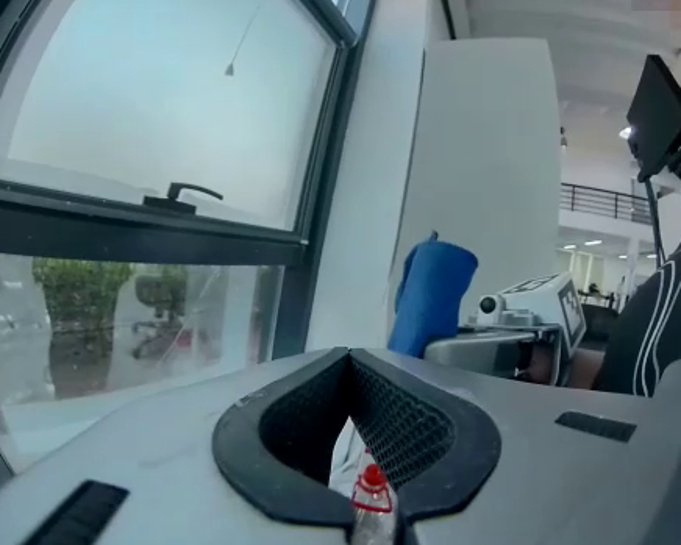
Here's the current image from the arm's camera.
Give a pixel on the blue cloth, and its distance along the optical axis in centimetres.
(433, 295), 15.3cm

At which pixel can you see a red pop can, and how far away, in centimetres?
not in the image

